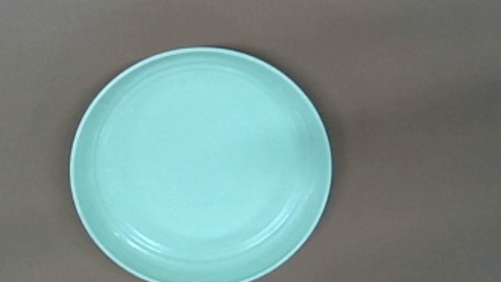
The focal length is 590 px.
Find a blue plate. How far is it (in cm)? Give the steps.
Position in the image: (201, 153)
Edge pixels: (77, 210), (324, 128)
Size in the image = √((324 − 77)² + (210 − 128)²) = 260 px
Physical size ≈ 19.9 cm
Depth = focal length × physical size / size in the image = 590 × 19.9 / 260 = 45.2 cm
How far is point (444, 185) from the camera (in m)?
0.492
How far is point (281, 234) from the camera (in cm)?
48.1
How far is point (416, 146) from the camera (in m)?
0.480
